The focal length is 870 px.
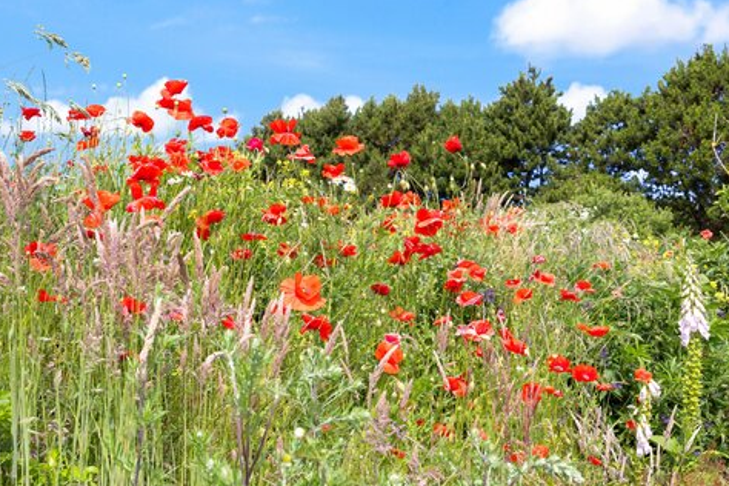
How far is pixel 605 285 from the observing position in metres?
6.08

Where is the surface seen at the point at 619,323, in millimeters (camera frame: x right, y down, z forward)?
(1596, 506, 5630)

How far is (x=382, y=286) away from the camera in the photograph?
4255 millimetres

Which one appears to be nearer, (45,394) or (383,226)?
(45,394)

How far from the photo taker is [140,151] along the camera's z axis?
19.5ft

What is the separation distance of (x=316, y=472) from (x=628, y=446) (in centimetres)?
339

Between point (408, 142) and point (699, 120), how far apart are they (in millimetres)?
8988

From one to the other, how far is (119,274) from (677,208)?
80.3 ft

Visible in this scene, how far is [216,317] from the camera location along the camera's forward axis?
8.07 feet

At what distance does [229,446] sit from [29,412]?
642 mm

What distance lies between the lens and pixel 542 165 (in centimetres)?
2726

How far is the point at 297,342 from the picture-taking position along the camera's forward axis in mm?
3960

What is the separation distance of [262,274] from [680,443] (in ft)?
7.54

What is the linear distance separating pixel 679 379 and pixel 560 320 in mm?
718

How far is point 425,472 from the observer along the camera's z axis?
2787mm

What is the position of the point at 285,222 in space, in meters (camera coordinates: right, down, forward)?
(-0.48, -0.13, 5.23)

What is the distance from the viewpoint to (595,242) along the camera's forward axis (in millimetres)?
8031

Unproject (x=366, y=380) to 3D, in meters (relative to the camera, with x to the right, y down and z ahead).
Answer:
(0.01, 0.67, 4.29)

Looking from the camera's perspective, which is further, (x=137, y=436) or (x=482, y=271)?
(x=482, y=271)

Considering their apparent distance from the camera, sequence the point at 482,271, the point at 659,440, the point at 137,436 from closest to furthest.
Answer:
the point at 137,436
the point at 659,440
the point at 482,271

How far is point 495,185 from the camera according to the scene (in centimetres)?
2577

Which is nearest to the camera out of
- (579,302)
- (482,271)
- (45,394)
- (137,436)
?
(137,436)

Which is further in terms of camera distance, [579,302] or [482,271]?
[579,302]
